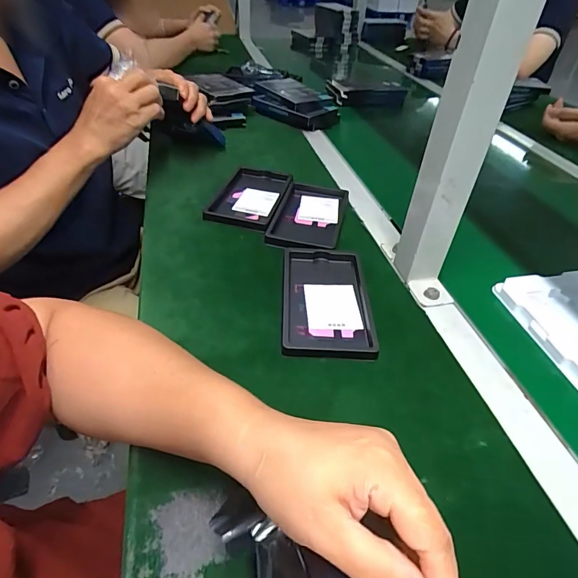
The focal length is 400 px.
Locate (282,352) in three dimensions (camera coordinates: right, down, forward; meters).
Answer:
(-0.006, 0.060, 0.371)

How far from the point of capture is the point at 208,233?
1.725ft

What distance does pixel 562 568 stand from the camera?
10.05 inches

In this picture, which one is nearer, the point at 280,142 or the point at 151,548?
the point at 151,548

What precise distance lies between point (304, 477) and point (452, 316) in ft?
0.985

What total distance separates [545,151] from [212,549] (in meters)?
0.996

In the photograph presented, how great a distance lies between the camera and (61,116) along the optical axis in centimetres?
65.2

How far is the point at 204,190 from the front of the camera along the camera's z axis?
60.5cm

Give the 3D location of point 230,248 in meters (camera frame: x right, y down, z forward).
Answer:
(-0.073, -0.051, 0.497)

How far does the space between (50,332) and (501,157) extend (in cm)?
96.7

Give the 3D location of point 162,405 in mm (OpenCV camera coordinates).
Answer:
(-78, 72, 246)

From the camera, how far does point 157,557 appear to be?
247mm

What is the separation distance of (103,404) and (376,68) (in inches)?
63.62

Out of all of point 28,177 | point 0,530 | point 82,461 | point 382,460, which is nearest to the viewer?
point 382,460

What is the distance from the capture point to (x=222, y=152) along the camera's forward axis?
736mm

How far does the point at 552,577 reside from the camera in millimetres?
253

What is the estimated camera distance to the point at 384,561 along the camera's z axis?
0.570 ft

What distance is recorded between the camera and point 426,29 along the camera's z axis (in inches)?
56.40

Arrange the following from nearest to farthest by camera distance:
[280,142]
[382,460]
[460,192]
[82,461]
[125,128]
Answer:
[382,460], [460,192], [125,128], [280,142], [82,461]

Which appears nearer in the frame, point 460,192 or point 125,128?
point 460,192

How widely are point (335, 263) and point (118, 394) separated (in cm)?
30.2

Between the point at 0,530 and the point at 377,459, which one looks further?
the point at 0,530

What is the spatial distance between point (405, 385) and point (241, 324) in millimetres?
168
